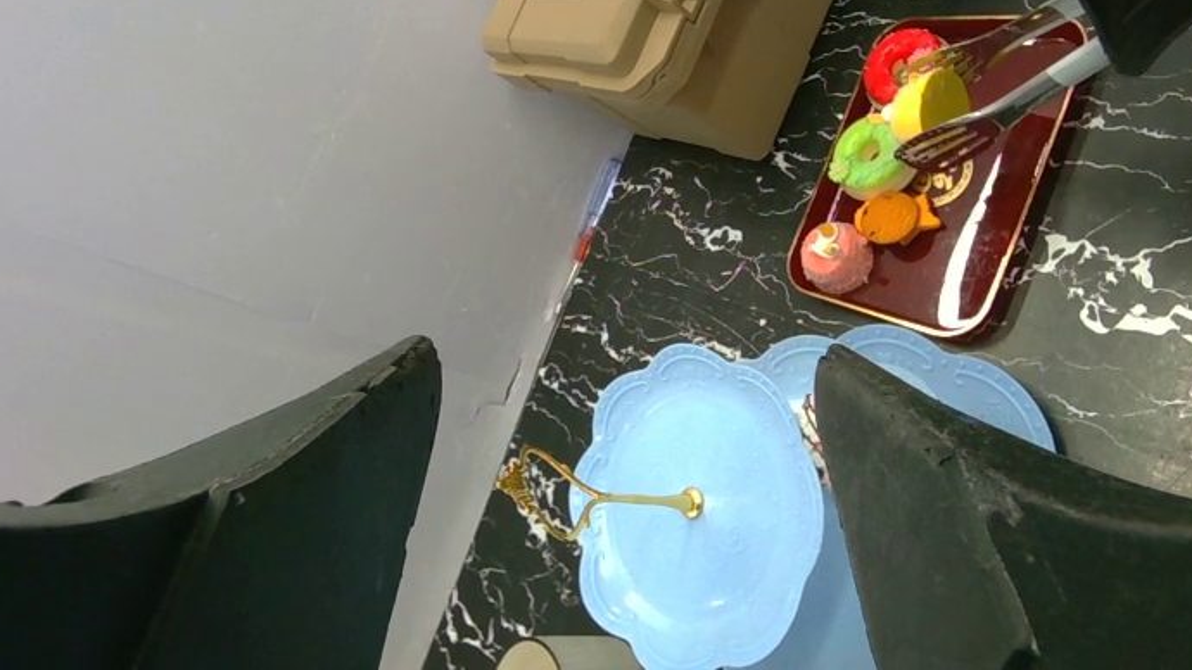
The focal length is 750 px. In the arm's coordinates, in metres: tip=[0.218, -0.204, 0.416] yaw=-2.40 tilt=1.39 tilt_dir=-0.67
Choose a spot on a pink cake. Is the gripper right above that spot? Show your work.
Pink cake: pixel (835, 251)
Spot straight below the gripper: (1093, 525)
Error right in the picture ≈ -0.119 m
Error up in the picture ≈ 0.204 m
Picture right, in the arm's axes = (cos(yaw), sin(yaw)) = (cos(-2.40), sin(-2.40)) = (-0.737, -0.675)
Picture up, in the arm's axes = (-sin(yaw), cos(yaw)) = (0.675, -0.737)
Move = error right × picture right + error up × picture up = -0.119 × (-0.737, -0.675) + 0.204 × (0.675, -0.737) = (0.225, -0.070) m
Goal = tip + move = (0.218, -0.204) + (0.225, -0.070) = (0.443, -0.274) m
Length of the move = √(0.225² + (-0.070)²) = 0.236 m
Lined up (within 0.02 m)? 0.236 ≥ 0.02, so no
